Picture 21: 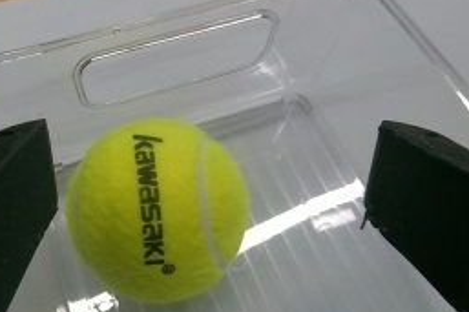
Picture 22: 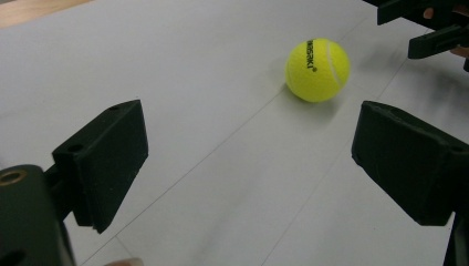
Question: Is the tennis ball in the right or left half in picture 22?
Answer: Right.

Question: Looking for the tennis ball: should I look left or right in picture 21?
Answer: Left.

